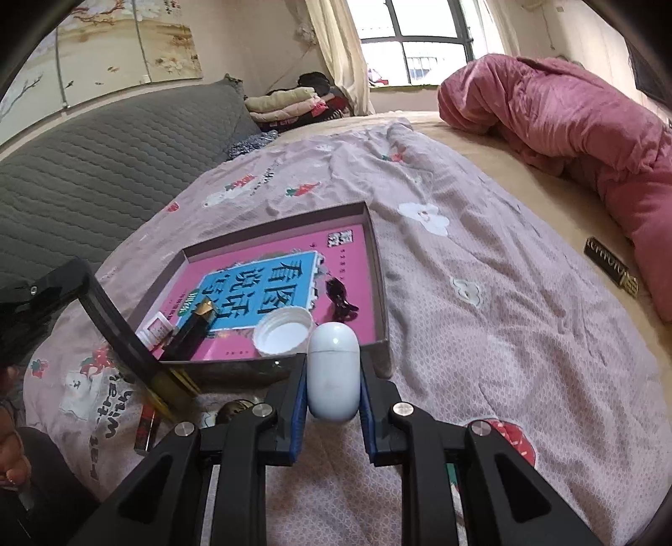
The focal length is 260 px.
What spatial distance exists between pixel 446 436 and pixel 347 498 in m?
0.10

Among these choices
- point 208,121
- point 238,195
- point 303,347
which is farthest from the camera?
point 208,121

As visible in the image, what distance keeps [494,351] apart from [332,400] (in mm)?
144

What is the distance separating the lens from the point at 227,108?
1.23 m

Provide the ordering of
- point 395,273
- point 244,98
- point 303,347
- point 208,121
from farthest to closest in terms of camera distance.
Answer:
point 244,98 → point 208,121 → point 395,273 → point 303,347

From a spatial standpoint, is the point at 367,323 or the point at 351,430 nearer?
the point at 351,430

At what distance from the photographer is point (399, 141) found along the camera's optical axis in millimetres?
546

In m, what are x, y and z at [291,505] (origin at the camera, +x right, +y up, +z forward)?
(-0.026, -0.131, 0.119)

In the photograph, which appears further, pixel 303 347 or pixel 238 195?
pixel 238 195

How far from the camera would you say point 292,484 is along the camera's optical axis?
0.13m

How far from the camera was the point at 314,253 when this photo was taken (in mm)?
308

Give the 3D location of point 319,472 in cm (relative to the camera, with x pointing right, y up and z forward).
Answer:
(-0.9, -11.3, 13.5)

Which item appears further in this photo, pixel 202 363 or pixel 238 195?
pixel 238 195

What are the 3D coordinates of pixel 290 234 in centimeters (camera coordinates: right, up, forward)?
(-6.0, 8.4, 35.2)

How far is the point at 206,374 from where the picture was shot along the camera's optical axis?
183mm

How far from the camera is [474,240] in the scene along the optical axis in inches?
10.57

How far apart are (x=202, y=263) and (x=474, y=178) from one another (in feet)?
1.67

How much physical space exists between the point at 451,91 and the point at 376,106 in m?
2.06

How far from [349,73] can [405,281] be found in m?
2.62

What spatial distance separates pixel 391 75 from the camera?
2.37 meters

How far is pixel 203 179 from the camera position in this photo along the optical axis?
2.598 ft

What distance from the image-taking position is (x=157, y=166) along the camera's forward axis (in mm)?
783

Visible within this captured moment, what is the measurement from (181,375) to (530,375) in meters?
0.27
